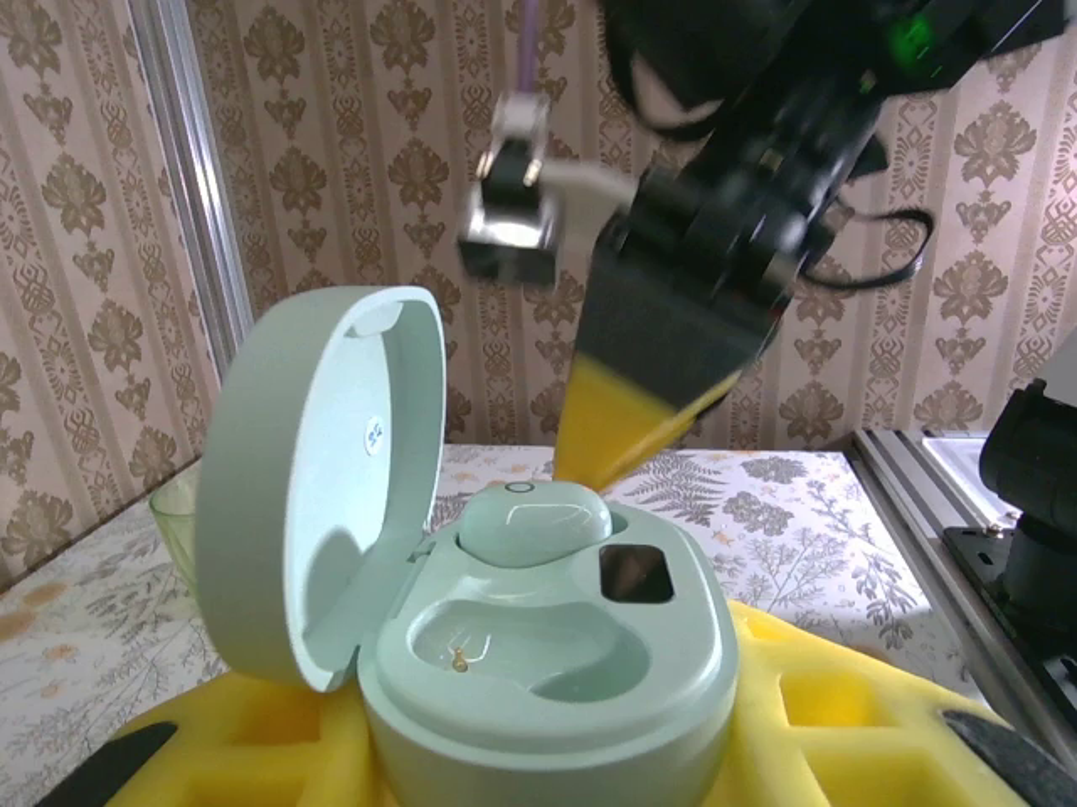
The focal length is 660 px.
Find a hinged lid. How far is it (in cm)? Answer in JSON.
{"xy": [323, 444], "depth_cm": 7.6}
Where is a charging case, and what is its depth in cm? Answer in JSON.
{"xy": [630, 727], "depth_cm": 5.4}
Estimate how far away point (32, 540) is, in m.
0.565
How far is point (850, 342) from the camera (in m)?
0.688
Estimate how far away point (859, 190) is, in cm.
63.6
